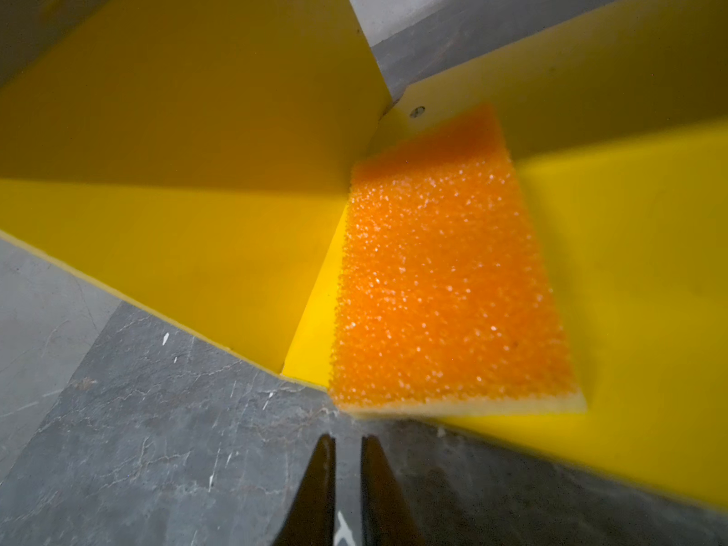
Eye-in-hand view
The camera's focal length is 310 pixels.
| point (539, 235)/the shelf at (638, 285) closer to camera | The shelf at (638, 285) |
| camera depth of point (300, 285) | 0.154 m |
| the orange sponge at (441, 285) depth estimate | 0.102 m |
